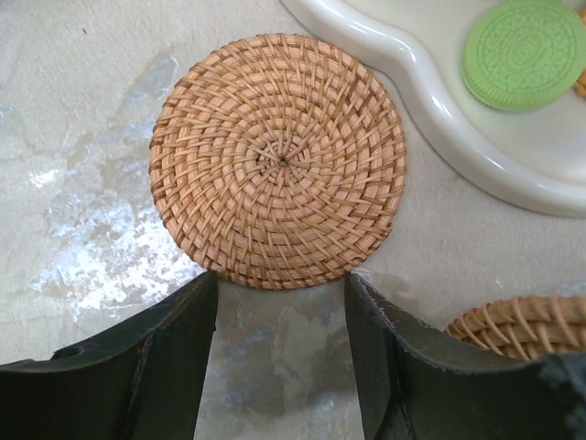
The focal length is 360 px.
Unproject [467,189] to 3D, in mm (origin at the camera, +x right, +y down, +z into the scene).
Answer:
(72, -14, 152)

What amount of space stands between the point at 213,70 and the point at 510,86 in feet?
0.39

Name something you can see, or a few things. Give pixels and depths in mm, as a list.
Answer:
- stand (431, 93): 137 mm

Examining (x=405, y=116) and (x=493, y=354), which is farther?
(x=405, y=116)

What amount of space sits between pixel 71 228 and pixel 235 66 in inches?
3.85

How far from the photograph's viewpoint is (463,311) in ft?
0.50

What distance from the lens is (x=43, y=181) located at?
0.497ft

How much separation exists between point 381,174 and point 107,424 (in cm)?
12.2

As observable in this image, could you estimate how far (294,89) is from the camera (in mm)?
147

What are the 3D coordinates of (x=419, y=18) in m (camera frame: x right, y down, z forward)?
(0.051, -0.086, 0.149)

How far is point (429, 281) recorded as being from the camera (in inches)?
5.97

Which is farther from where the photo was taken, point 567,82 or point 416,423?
point 567,82

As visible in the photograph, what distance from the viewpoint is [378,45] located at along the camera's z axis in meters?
0.14

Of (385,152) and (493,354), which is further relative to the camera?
(385,152)

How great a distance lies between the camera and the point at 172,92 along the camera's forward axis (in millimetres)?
148

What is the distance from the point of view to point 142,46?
15.2cm

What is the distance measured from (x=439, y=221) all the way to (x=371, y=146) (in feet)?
0.14

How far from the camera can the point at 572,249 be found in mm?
152
